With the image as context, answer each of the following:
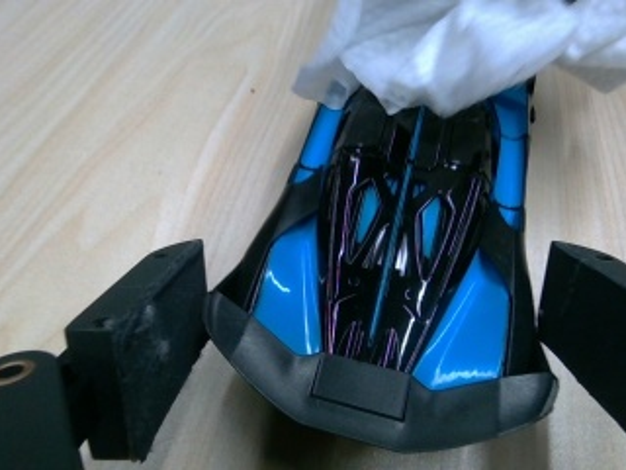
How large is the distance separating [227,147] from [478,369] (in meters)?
0.12

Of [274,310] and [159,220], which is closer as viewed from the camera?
[274,310]

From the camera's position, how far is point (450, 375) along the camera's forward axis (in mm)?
71

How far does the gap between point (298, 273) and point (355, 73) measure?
0.05 metres

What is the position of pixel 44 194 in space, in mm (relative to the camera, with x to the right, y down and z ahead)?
(-92, -14, 150)

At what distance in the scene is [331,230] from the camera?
89mm

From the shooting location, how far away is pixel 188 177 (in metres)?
0.15

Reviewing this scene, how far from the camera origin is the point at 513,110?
0.351ft

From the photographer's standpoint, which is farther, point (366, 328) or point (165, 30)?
point (165, 30)

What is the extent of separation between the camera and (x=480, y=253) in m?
0.08

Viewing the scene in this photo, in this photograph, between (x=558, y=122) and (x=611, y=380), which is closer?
(x=611, y=380)

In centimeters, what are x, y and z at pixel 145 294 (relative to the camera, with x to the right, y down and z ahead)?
(-2.7, 1.0, 7.0)

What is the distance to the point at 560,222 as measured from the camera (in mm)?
130

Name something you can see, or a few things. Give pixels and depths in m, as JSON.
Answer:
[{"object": "wipe", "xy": [470, 49], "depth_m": 0.100}]

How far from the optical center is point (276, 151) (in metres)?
0.15

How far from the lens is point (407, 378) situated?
0.227 feet

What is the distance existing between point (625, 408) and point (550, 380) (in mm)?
13

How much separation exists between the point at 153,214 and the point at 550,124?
14.6cm
